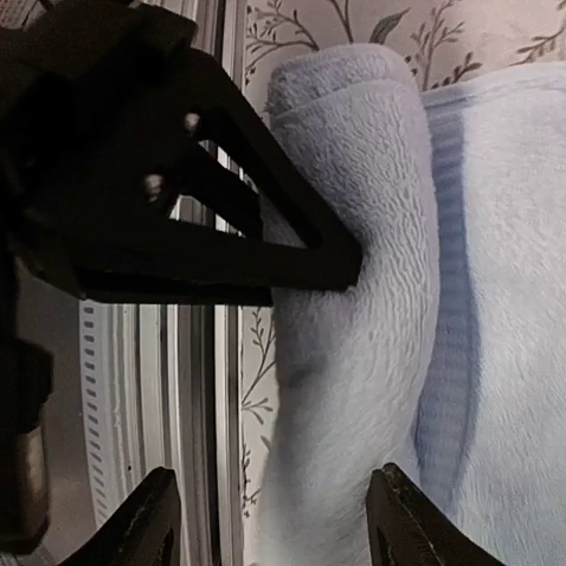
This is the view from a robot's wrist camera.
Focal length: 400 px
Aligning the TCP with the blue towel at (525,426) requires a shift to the right.
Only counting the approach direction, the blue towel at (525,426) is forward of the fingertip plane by 1.9 centimeters.
